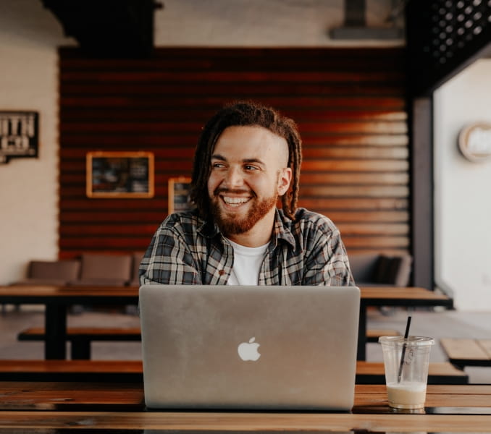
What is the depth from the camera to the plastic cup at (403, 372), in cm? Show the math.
Edge pixels: (409, 335), (409, 409)
Real span across the view ≈ 15.2 cm
Apparent span = 409 − 335 = 74 px
Focal length ≈ 550 px
Depth = focal length × real span ÷ apparent span = 550 × 15.2 ÷ 74 = 113.0 cm
